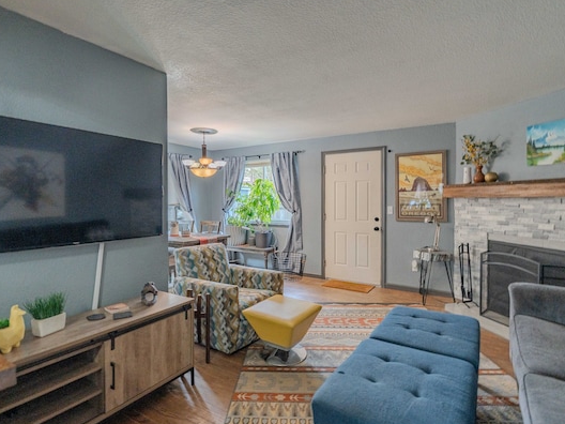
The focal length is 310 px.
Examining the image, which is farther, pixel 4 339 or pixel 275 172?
pixel 275 172

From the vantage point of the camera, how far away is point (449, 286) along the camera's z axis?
13.9 feet

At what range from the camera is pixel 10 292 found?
5.77 feet

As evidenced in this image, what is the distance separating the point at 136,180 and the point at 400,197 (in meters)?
3.61

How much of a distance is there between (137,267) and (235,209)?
3.50 m

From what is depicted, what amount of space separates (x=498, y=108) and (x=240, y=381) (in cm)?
389

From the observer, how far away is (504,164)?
3.55m

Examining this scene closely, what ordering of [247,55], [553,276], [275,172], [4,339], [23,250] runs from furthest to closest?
[275,172] → [553,276] → [247,55] → [23,250] → [4,339]

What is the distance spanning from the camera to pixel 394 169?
4.62 metres

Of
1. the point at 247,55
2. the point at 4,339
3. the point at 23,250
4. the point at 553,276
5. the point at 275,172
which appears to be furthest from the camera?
the point at 275,172

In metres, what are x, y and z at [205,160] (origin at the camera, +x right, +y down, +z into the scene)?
(-1.05, -0.70, 4.30)

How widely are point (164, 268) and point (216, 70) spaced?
1.69 m

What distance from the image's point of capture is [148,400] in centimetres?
207

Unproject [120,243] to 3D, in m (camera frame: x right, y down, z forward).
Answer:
(-1.20, 0.24, 2.31)

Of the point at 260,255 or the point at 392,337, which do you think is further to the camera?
the point at 260,255

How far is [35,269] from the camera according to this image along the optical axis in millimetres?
1864

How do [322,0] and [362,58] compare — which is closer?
[322,0]

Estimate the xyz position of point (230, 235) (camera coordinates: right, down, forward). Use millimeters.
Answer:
(-963, 430, 5801)

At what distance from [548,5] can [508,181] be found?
2.05 metres

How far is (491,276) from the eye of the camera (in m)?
3.61

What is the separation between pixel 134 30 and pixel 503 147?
377cm

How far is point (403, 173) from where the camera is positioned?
179 inches

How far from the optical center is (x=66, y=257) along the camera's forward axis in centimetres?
201
